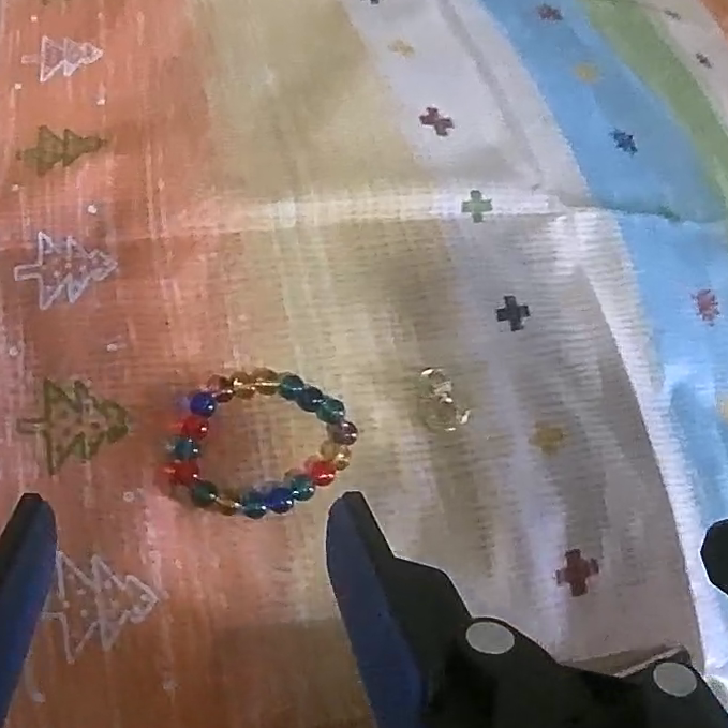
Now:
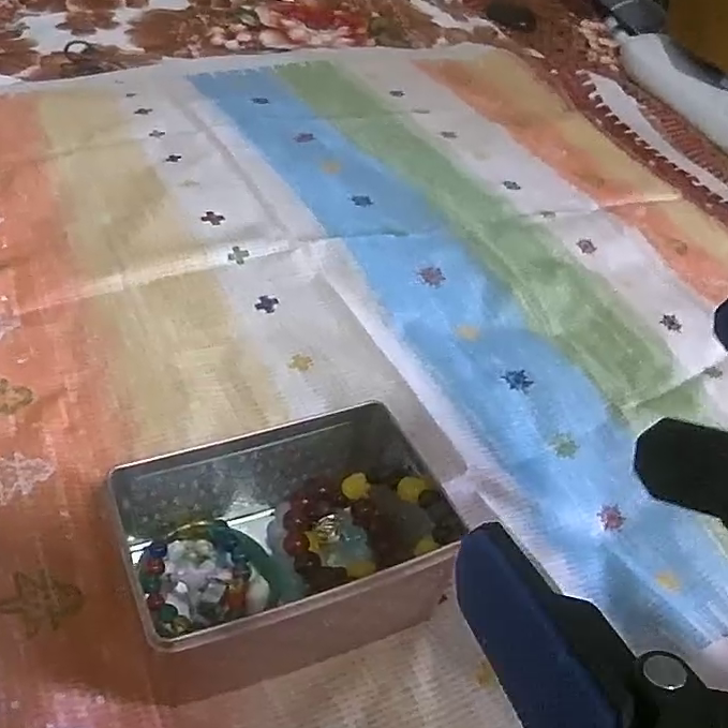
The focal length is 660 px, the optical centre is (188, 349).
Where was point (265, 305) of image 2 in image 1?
[510, 313]
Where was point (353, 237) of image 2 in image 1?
[624, 212]
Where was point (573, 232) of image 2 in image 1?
out of view
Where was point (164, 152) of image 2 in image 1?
out of view
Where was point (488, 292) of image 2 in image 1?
out of view
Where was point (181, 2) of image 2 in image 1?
out of view
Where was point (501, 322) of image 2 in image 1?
out of view
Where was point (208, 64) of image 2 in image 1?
out of view
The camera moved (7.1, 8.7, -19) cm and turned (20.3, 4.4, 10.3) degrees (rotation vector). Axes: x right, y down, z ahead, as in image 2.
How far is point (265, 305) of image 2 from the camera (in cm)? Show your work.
Same point in image 1: (510, 313)
Lens distortion: too large to triangulate
Depth by eye ≈ 45.9 cm
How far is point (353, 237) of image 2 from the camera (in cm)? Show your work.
Same point in image 1: (624, 212)
Lens distortion: too large to triangulate
Depth by eye ≈ 52.2 cm
